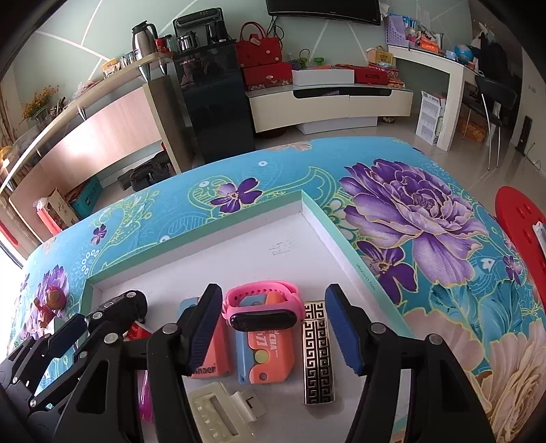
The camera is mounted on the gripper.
Q1. Need depth of the point at (242, 372) from the camera.
A. 0.123 metres
B. 0.481 metres
C. 0.243 metres
A1. A

Q2. The point at (118, 343) is how far from the camera?
A. 0.033 metres
B. 0.019 metres
C. 0.057 metres
A2. C

Q3. Check whether the distance from the camera to the point at (299, 275) is below 0.1 metres.
A. Yes
B. No
A3. B

